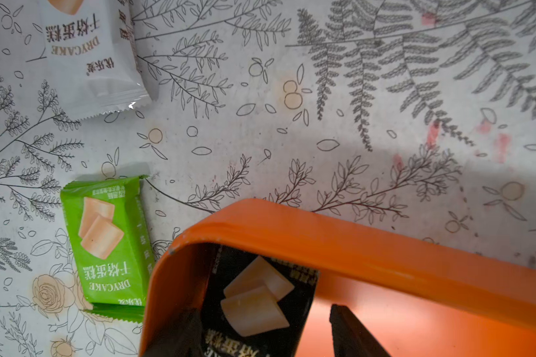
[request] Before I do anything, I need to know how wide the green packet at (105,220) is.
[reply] About 4.4 centimetres.
